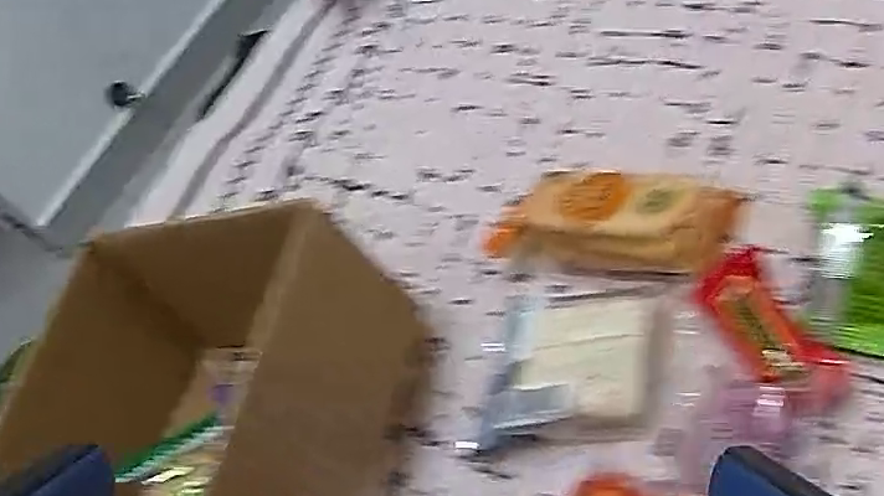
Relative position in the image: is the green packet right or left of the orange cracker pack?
Right.
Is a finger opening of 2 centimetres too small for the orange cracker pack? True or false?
True.
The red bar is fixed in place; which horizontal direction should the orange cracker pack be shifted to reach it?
Right.
